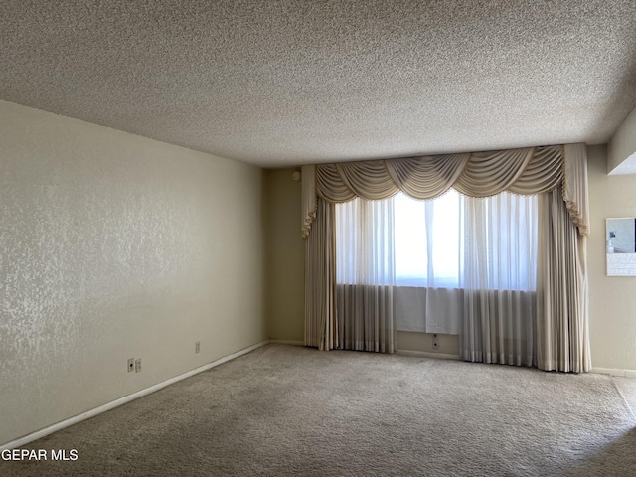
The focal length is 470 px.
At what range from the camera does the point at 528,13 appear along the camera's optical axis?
208cm

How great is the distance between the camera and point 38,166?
354 centimetres

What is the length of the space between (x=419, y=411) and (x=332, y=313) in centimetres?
237

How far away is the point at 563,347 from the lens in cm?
504

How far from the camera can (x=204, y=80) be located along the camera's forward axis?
9.62 ft

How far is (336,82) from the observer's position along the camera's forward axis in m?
2.99

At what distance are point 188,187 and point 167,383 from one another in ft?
6.68

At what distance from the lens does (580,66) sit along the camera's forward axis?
8.96 ft

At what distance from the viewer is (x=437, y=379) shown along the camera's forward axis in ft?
15.9

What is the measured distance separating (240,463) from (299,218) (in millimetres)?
3880

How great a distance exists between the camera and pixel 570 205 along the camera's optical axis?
5.01 meters

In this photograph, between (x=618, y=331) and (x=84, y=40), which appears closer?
(x=84, y=40)

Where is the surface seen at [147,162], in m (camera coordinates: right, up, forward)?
(-1.65, 0.73, 4.57)

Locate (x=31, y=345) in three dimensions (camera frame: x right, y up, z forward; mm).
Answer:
(-2095, -781, 3455)

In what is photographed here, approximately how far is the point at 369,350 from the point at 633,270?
10.0 ft

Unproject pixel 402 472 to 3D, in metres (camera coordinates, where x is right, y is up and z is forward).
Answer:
(0.53, -1.46, 2.94)

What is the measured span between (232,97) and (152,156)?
1.69 m

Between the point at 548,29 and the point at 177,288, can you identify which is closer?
the point at 548,29

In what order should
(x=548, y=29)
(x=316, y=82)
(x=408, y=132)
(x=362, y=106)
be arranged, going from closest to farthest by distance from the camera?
(x=548, y=29)
(x=316, y=82)
(x=362, y=106)
(x=408, y=132)

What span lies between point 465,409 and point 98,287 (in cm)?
327

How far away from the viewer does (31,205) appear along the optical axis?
11.5 ft

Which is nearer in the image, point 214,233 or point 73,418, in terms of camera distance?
point 73,418

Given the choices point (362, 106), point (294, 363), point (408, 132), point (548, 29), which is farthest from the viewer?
point (294, 363)
